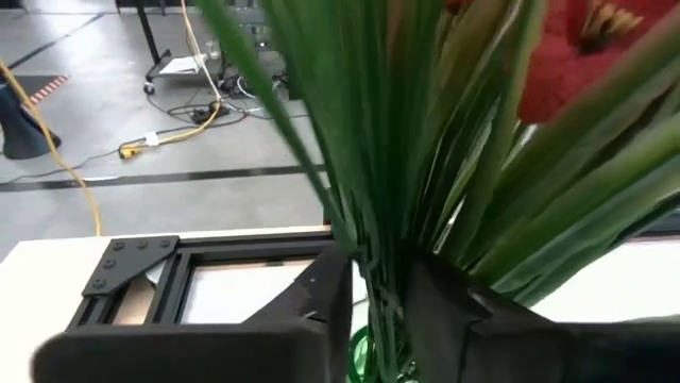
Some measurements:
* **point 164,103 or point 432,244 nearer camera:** point 432,244
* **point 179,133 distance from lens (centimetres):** 213.8
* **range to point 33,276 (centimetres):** 29.2
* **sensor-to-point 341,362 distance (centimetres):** 6.6
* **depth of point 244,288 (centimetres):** 30.6
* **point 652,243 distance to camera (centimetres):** 36.8
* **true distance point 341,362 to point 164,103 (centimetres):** 278.5
